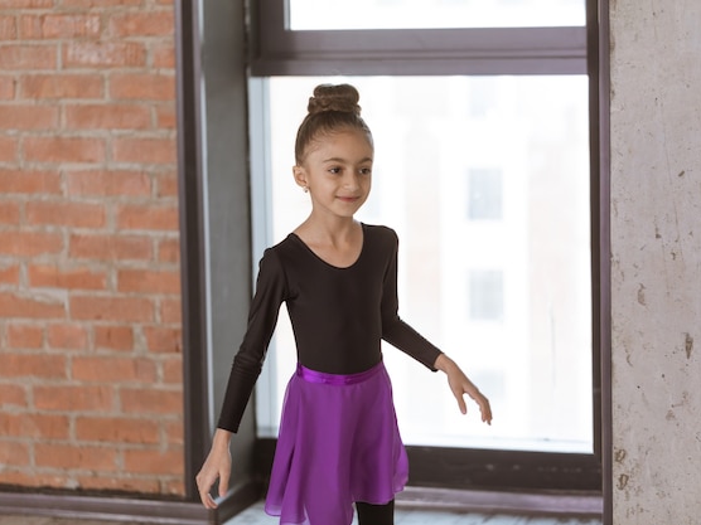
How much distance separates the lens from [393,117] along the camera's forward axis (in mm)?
5194

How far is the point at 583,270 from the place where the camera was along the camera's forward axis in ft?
16.7

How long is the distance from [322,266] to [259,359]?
204mm

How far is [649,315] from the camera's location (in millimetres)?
4151

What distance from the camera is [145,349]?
5179 millimetres

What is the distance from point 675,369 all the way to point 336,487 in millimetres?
752

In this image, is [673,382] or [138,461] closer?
[673,382]

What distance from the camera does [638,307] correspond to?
416 cm

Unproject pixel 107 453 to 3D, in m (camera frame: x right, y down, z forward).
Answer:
(-0.60, 0.47, 5.27)

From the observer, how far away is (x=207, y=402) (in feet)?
16.7

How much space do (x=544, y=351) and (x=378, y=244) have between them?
4.12ft

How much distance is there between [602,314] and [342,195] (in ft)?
2.37

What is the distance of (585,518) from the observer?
16.6 feet

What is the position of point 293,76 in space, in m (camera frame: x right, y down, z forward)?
(-0.14, -0.46, 5.27)

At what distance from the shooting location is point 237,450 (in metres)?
5.33

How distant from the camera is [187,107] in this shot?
4.97 meters

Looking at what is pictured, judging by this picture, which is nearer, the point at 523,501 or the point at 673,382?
the point at 673,382

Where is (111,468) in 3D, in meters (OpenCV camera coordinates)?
(-0.59, 0.51, 5.28)

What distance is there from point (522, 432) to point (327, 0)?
1162 mm

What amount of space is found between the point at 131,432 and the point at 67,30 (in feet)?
3.26
